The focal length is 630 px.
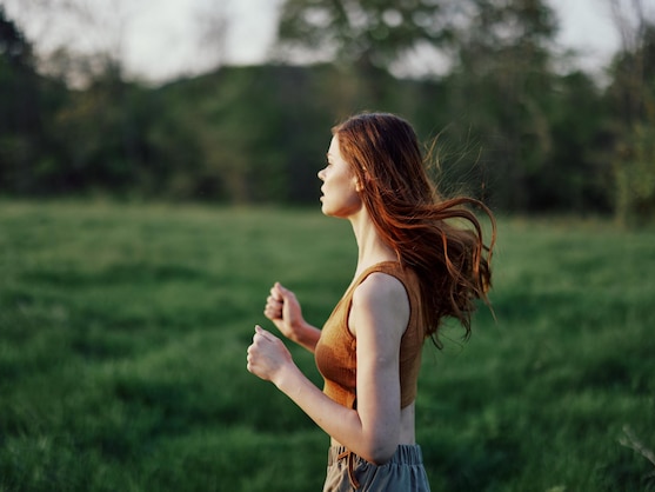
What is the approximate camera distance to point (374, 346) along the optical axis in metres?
1.64

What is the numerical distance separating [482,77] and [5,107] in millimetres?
21480

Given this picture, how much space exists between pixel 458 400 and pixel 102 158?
18428 mm

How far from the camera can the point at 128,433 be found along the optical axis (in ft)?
11.8

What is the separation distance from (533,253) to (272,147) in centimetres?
2514

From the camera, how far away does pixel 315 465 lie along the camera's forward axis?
358 cm

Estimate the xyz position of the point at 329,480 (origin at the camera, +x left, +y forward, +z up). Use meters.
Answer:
(-0.01, 1.96, -0.73)

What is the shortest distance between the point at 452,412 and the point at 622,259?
5501 mm

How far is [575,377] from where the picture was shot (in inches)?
184

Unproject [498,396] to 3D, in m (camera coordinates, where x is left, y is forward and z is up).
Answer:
(-1.23, 4.54, -1.08)

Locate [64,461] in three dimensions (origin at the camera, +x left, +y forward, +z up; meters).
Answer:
(1.29, 3.04, -1.06)

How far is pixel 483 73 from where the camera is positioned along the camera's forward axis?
26442mm

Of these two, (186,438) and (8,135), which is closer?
(186,438)

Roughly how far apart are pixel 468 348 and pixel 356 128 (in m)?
4.03

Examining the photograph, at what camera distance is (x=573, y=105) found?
25464mm

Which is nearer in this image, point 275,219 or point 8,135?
point 8,135

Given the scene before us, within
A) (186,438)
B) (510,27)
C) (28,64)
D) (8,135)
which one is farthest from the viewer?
(510,27)

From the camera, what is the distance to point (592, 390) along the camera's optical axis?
14.6 feet

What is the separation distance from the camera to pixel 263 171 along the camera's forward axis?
32.4 meters

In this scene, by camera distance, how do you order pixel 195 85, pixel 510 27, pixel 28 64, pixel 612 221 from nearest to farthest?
pixel 28 64, pixel 612 221, pixel 510 27, pixel 195 85

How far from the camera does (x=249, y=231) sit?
42.2 feet

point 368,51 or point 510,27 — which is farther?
point 368,51

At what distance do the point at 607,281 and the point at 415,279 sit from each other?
651 centimetres
